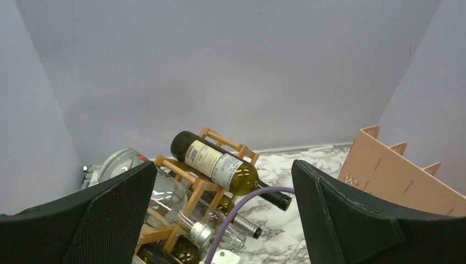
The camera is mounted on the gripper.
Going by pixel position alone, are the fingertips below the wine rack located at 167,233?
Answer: no
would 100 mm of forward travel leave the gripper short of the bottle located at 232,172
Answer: yes
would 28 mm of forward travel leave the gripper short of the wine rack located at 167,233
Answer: yes
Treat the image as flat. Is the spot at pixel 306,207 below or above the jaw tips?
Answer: below
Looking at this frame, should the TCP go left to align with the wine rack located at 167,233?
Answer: yes
